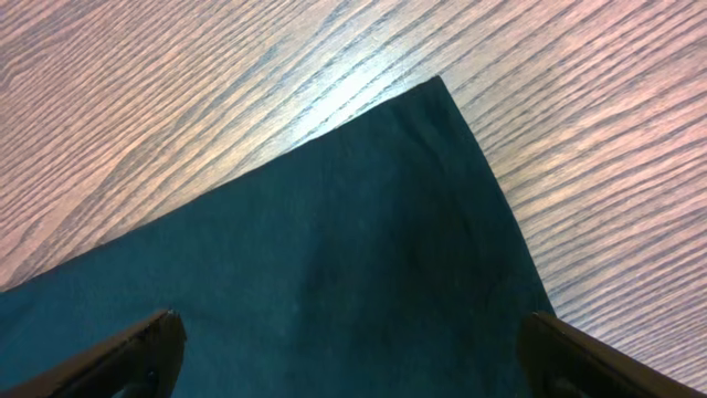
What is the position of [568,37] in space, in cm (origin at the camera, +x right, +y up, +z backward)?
(10.8, 8.0, -17.6)

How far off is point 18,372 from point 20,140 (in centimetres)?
15.5

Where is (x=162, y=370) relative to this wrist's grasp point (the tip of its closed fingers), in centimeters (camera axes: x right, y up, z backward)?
(-4.4, -0.6, 1.0)

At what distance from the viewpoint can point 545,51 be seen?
17.8 centimetres

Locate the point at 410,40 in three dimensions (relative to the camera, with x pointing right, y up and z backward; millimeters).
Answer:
(31, 82, -187)

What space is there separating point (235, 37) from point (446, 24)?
0.380 ft

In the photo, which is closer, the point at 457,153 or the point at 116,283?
the point at 457,153

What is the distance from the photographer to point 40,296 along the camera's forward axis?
0.766 ft

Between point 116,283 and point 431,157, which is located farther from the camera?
point 116,283

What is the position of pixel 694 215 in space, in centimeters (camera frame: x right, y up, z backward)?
(16.8, -0.8, -17.4)

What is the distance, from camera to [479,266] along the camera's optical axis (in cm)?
19.1

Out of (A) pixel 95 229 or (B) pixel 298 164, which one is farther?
(A) pixel 95 229

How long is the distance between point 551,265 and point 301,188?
140 mm

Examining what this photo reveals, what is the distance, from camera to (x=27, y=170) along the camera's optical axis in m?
0.228

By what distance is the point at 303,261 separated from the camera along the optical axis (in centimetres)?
20.5

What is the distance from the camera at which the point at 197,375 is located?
221 millimetres

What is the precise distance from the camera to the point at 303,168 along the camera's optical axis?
0.201 meters

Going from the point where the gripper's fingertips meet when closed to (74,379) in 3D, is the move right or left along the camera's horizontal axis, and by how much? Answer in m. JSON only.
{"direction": "left", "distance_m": 0.046}

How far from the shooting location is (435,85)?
7.36 inches

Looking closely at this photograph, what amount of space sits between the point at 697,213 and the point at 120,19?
328mm

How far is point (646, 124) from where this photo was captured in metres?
0.174

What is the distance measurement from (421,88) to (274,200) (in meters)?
0.101

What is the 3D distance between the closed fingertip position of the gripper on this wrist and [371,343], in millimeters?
118

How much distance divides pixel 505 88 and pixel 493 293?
0.351ft

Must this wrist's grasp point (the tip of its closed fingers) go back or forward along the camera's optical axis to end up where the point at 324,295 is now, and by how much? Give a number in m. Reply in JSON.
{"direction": "forward", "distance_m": 0.110}
